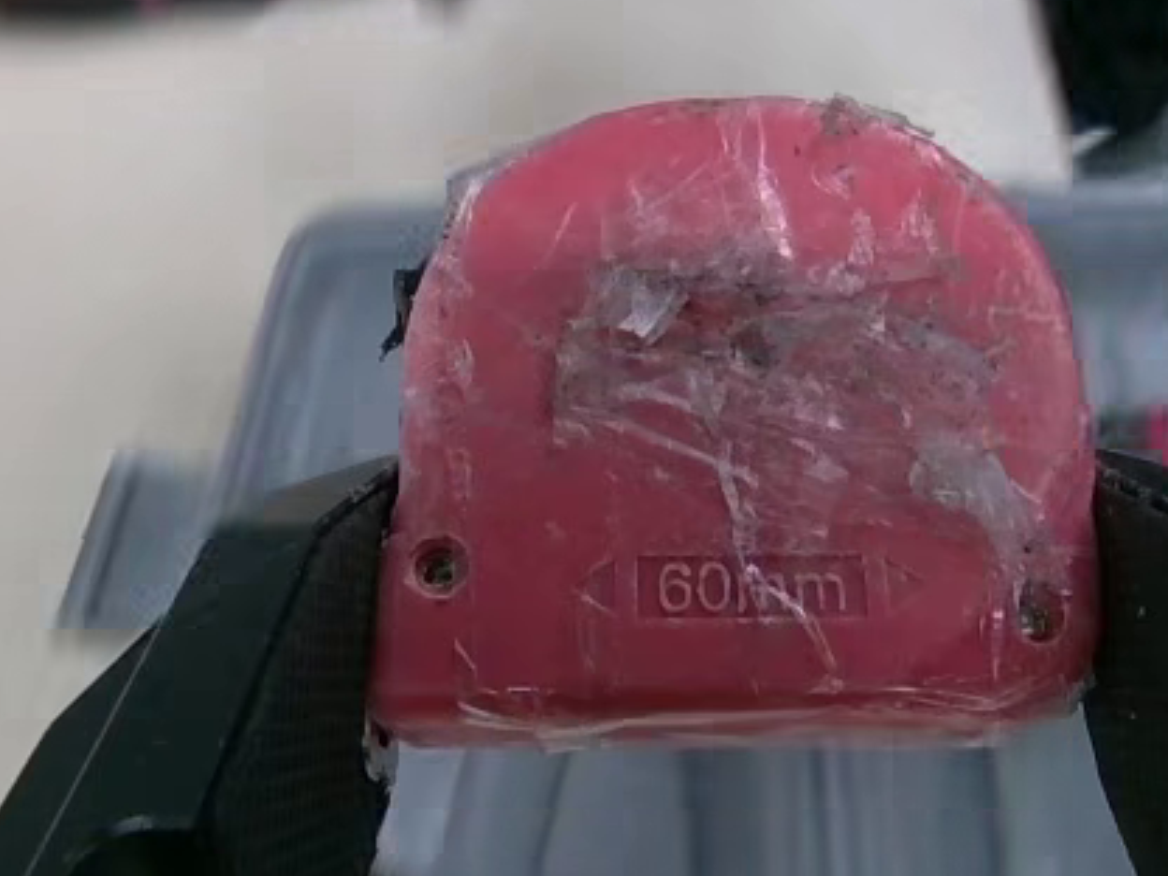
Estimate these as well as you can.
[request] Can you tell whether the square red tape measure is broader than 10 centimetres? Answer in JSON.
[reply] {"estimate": false}
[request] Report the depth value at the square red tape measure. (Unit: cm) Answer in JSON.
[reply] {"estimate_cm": 8.8}
